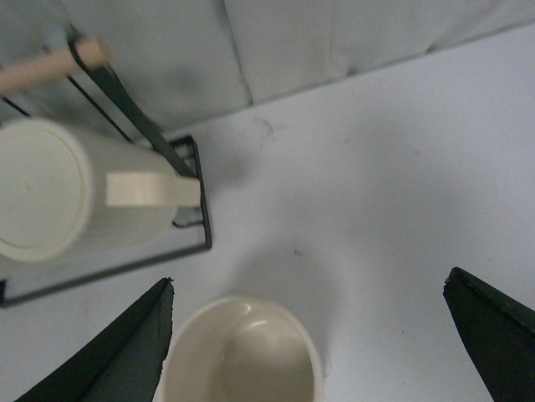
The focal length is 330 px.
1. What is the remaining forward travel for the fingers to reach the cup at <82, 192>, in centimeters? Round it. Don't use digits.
Seven centimetres
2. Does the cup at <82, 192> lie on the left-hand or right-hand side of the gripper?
Left
